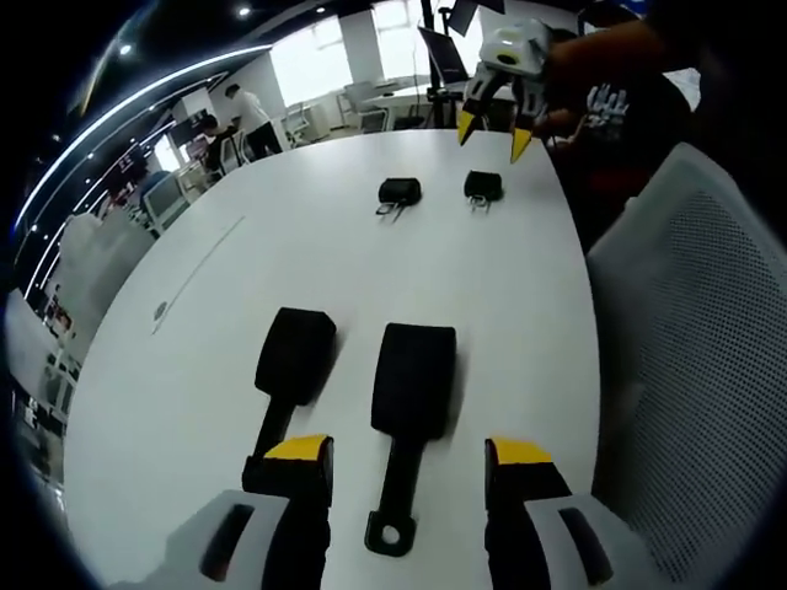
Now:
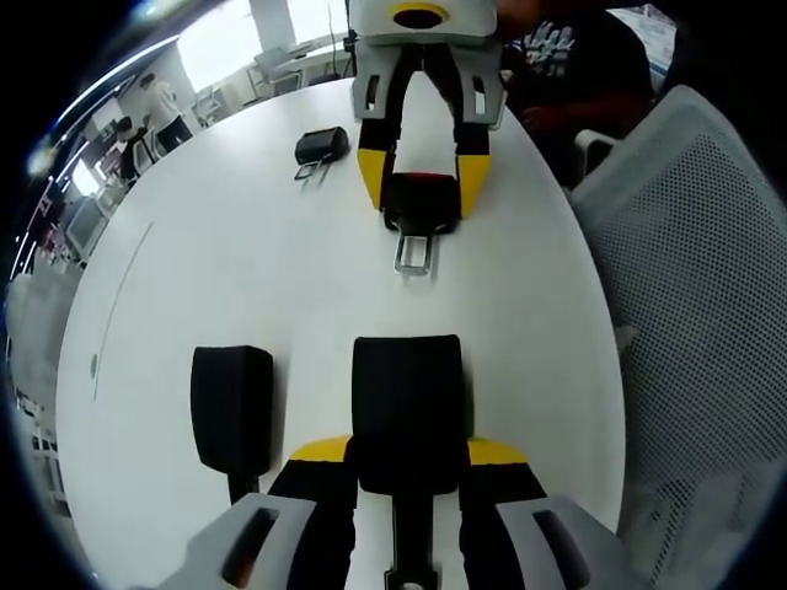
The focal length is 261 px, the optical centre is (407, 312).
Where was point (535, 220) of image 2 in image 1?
[551, 267]
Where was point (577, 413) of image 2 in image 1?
[555, 414]
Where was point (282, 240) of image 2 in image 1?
[358, 254]
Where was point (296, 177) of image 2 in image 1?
[377, 212]
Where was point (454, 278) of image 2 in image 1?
[477, 299]
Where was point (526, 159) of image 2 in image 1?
[558, 218]
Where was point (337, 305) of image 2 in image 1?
[391, 304]
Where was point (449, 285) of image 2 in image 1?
[472, 303]
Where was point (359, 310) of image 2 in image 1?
[405, 309]
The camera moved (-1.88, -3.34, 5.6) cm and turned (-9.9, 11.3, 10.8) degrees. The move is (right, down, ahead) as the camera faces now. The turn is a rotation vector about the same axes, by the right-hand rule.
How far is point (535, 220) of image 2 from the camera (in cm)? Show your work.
In image 1: (551, 267)
Lens distortion: too large to triangulate
Depth ≈ 17.4 cm
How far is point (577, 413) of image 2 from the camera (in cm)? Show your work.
In image 1: (555, 414)
Lens distortion: too large to triangulate
Depth ≈ 11.8 cm
